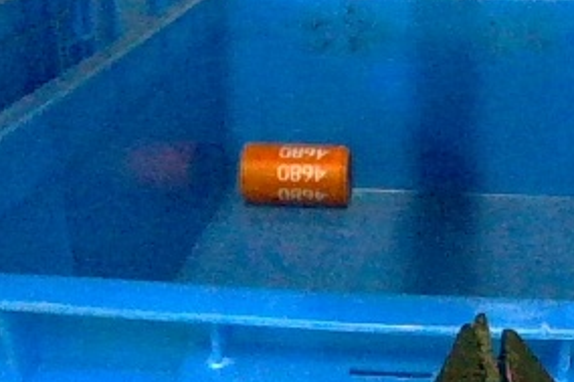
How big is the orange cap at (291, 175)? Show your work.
Physical size ≈ 8.1 cm
Opposite edges: (239, 175), (350, 175)
Apparent size = 350 - 239 = 111 px
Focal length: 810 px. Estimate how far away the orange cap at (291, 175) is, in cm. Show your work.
Distance = focal length × physical size / apparent size = 810 × 8.1 / 111 = 59.1 cm
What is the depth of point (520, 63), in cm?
59.5
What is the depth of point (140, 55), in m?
0.441
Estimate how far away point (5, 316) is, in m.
0.197
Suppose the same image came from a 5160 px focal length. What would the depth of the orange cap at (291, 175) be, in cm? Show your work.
Distance = focal length × physical size / apparent size = 5160 × 8.1 / 111 = 376.5 cm
